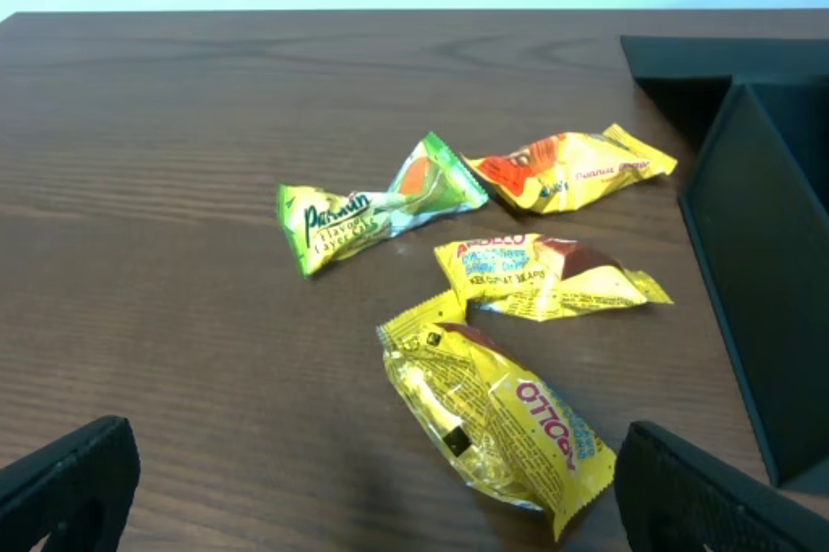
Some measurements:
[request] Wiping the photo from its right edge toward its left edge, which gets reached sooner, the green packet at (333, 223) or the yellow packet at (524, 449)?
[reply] the yellow packet
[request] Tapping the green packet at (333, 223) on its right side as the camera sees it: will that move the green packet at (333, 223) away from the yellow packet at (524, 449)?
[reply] yes
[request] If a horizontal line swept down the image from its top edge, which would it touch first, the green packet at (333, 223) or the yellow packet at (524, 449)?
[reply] the green packet
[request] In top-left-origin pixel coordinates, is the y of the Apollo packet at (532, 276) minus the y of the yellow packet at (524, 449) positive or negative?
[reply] negative
